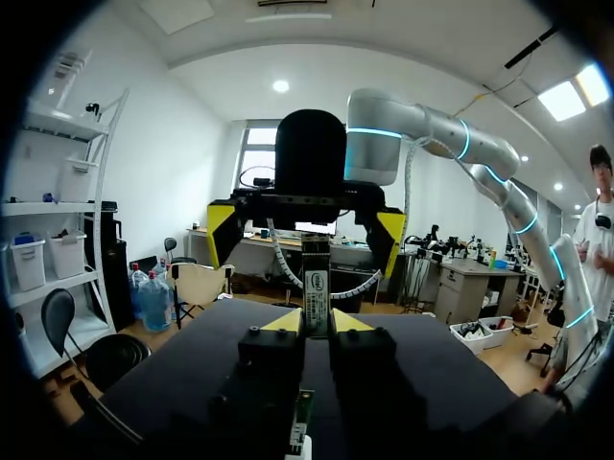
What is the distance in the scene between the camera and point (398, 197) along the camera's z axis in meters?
2.824

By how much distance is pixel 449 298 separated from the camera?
5.086ft

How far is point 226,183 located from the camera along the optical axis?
306.2 centimetres

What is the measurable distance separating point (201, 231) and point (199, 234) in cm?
5.4

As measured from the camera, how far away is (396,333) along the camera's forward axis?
1.501 ft

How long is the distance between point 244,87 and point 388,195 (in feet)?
8.263

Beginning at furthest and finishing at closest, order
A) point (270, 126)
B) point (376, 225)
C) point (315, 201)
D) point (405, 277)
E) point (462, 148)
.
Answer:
1. point (270, 126)
2. point (405, 277)
3. point (462, 148)
4. point (315, 201)
5. point (376, 225)

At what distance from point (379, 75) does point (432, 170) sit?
71.93 inches

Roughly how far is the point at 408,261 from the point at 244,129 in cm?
332.6

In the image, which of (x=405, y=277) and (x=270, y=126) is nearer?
(x=405, y=277)

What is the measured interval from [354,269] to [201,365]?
96.94 inches

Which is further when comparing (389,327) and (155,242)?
(155,242)

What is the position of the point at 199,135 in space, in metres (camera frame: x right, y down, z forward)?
(-1.665, -1.406, 2.264)

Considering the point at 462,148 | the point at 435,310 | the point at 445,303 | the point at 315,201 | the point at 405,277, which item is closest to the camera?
the point at 315,201

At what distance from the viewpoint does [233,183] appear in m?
3.091

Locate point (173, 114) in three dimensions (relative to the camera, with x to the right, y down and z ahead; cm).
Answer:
(-171.0, -143.5, 163.3)

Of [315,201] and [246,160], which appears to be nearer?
[315,201]

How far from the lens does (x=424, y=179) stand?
275.9 cm

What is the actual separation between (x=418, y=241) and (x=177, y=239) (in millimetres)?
3035

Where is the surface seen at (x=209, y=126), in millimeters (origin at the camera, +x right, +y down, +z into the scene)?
(-1616, -1644, 2426)

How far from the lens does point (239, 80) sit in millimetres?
1747

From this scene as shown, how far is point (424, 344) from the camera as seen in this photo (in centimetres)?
39.0

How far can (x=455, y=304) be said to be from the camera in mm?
1448
